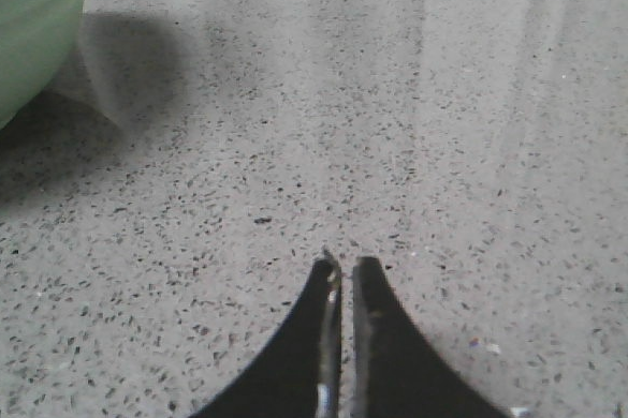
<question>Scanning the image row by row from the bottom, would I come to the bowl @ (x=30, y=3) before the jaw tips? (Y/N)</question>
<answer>N.</answer>
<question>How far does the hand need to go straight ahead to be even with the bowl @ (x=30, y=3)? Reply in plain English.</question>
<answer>Close to 10 cm.</answer>
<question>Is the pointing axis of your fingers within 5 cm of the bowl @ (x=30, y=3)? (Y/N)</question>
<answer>N</answer>
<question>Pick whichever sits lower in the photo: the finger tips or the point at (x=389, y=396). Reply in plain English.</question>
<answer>In the photo, the point at (x=389, y=396) appears lower than the finger tips.</answer>
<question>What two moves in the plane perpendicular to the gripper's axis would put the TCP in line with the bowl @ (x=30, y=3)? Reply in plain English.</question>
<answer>Go 11 cm left and 5 cm up.</answer>
